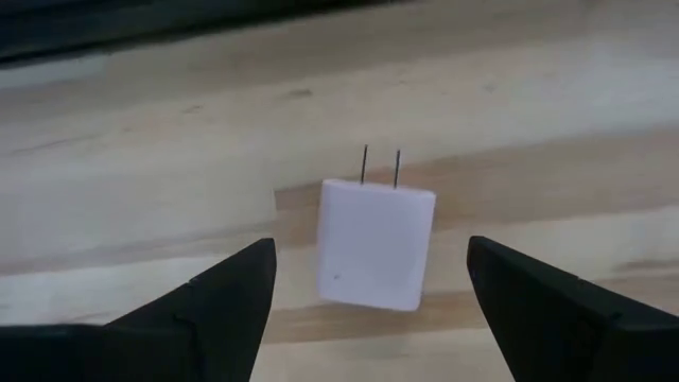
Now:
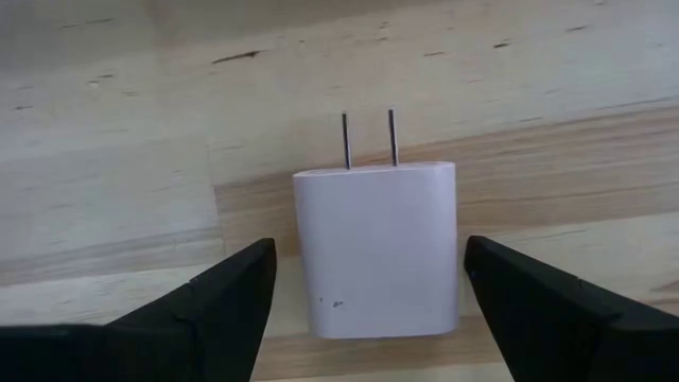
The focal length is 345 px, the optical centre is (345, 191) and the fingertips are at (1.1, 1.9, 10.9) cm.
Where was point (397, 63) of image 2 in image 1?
[408, 102]
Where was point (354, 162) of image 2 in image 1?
[372, 175]
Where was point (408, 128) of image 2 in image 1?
[416, 150]
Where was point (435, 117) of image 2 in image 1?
[435, 141]
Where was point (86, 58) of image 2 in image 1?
[181, 94]
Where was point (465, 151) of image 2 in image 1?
[457, 166]
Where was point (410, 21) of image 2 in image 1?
[420, 71]
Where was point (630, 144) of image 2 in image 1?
[581, 162]
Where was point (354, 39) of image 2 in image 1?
[380, 82]
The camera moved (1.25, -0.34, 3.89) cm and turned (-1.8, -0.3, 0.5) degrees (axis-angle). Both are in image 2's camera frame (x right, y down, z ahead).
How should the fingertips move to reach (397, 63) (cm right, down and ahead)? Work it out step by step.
In image 1: (408, 102)
Lens distortion: small
With the camera's turn undone = (408, 102) rotated by (1.8, 0.3, -0.5) degrees = (410, 90)
Shift in y = 90 − 63 = 27 px
Pixels from centre = 90 − 191 = -101 px
Depth = (focal length × move down − pixels from centre × move ahead) / shift = (345 × (-0.34) − (-101) × 3.89) / 27 = (-117.3 − (-392.89)) / 27 = 275.59 / 27 = 10.2 cm
Right of the camera = (x − centre x) × depth / focal length = (397 − 345) × 10.2 / 345 = 1.5 cm
Down from the camera = (y − centre y) × depth / focal length = (63 − 191) × 10.2 / 345 = -3.8 cm
From the fingertips = (right, down, depth) − fingertips = (1.5, -3.8, 10.2) − (1.1, 1.9, 10.9) = (0.4, -5.7, -0.7) cm
Between the fingers? no
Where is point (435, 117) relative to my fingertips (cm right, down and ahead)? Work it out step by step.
In image 1: (435, 141)
Lens distortion: small
With the camera's turn undone = (435, 141) rotated by (1.8, 0.3, -0.5) degrees = (437, 129)
Shift in y = 129 − 117 = 12 px
Pixels from centre = 129 − 191 = -62 px
Depth = (focal length × move down − pixels from centre × move ahead) / shift = (345 × (-0.34) − (-62) × 3.89) / 12 = (-117.3 − (-241.18)) / 12 = 123.88 / 12 = 10.3 cm
Right of the camera = (x − centre x) × depth / focal length = (435 − 345) × 10.3 / 345 = 2.7 cm
Down from the camera = (y − centre y) × depth / focal length = (117 − 191) × 10.3 / 345 = -2.2 cm
From the fingertips = (right, down, depth) − fingertips = (2.7, -2.2, 10.3) − (1.1, 1.9, 10.9) = (1.6, -4.1, -0.6) cm
Between the fingers? no
